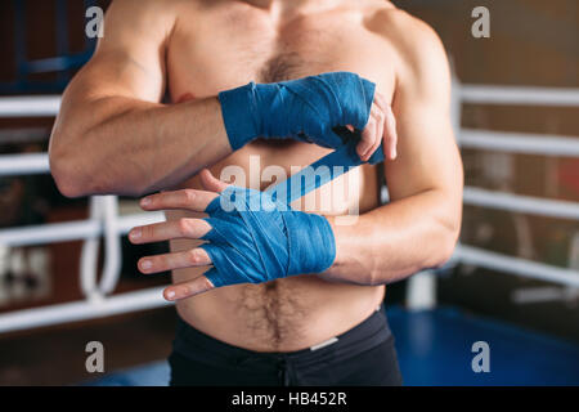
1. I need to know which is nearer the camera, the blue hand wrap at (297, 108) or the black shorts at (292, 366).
That's the blue hand wrap.
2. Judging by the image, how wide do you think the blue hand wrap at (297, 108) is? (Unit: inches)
3 inches, roughly.
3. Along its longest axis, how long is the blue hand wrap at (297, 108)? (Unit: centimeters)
18 centimeters.
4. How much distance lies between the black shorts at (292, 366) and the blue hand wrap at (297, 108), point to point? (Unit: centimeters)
They're about 40 centimeters apart.
